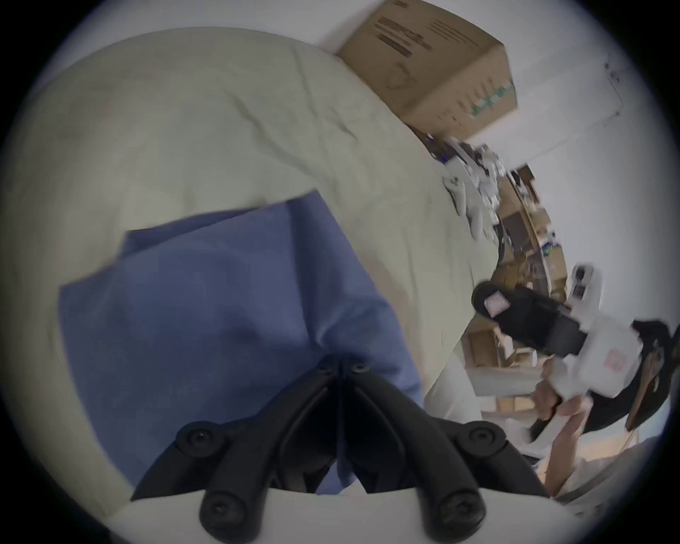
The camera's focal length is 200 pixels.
What depth does the camera see the spot at [187, 249] at? Roughly 4.6in from the viewpoint.
Tell me how far into the scene the spot at [289, 447] sits, measured from the camera. The spot at [289, 447] sits about 1.8in away.
Depth of the spot at [202, 281] from the viewer? About 4.7in.
What is the distance between the camera and the spot at [414, 328]? It's about 9.1in away.
